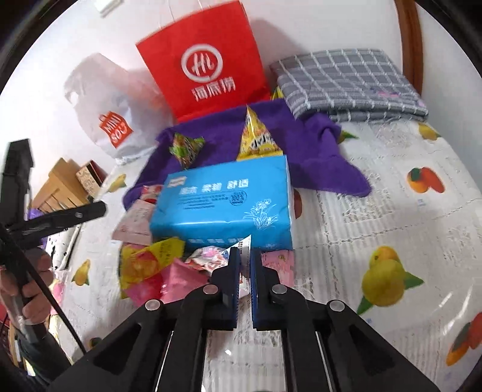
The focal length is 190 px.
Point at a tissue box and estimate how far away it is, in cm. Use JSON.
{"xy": [225, 203], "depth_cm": 17.3}
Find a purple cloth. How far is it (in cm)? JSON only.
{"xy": [317, 165], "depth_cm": 20.4}
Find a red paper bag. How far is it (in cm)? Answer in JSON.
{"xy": [203, 60], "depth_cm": 27.8}
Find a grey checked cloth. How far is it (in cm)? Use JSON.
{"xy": [350, 85], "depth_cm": 27.8}
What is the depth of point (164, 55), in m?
0.26
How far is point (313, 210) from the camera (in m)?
0.21
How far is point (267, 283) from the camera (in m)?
0.09
